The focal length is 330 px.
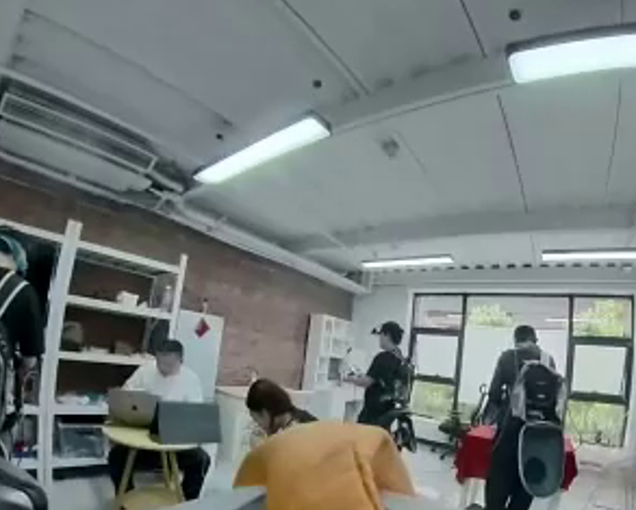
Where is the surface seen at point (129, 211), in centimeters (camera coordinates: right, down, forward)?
(-194.3, -50.7, 319.3)

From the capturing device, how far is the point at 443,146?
239.9 centimetres

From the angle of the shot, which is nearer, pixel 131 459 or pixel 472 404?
pixel 131 459

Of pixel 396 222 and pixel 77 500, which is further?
pixel 396 222

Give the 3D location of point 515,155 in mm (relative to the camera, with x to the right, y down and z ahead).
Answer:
(1466, -800, 2282)

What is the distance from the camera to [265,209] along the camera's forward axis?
13.094 ft

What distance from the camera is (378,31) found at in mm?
1592

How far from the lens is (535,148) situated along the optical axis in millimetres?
2151

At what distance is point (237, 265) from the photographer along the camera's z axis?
4189 millimetres

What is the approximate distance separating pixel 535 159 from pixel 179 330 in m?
3.316

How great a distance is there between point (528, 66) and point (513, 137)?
41.52 inches

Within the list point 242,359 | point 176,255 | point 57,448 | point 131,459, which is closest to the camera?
point 131,459

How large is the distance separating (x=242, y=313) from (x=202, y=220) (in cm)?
136.7

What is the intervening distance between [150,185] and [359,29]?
2.241m

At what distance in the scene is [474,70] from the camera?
5.210ft

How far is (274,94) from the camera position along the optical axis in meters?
2.152

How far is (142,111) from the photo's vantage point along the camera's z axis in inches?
93.68

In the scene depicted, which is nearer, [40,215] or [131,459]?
[131,459]

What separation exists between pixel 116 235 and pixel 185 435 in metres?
2.387

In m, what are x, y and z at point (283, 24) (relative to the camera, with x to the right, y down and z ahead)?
(-0.180, -1.230, 1.633)

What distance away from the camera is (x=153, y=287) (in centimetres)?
317.4

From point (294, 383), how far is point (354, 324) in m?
1.603

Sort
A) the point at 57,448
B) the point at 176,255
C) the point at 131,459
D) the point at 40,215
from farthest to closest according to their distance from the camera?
the point at 176,255 > the point at 40,215 > the point at 57,448 > the point at 131,459
